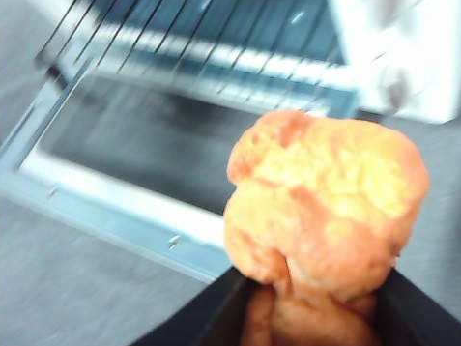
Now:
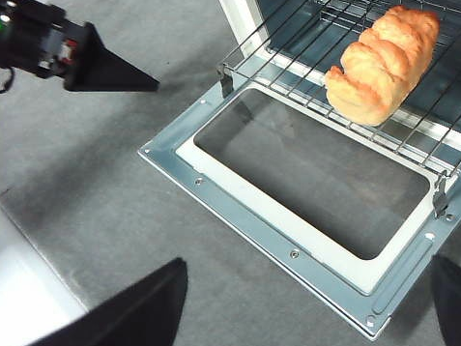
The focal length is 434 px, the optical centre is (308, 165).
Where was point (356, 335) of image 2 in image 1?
hidden
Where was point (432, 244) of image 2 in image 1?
hidden
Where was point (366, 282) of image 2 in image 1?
hidden
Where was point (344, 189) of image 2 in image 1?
[222, 156]
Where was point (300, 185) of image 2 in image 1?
[175, 164]
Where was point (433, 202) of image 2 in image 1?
hidden
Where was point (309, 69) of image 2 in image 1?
[147, 34]
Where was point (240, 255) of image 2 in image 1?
[127, 259]
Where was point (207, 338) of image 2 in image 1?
out of view
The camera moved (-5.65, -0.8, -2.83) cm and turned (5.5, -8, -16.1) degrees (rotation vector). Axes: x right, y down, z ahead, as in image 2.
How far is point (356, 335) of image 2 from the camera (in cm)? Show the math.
Match in image 1: hidden, so can't triangulate
Depth by eye ≈ 33.9 cm
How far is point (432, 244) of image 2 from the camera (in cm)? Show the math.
Match in image 1: hidden, so can't triangulate
Depth by eye ≈ 33.2 cm
